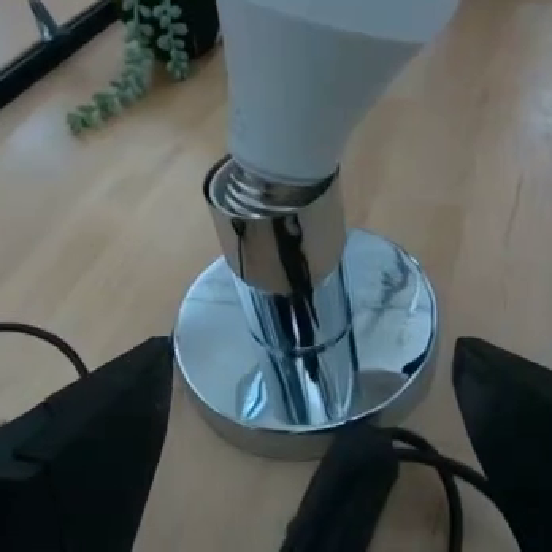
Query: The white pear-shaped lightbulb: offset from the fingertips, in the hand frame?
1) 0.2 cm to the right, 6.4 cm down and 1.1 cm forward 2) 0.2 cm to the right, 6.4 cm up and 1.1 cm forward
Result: 2
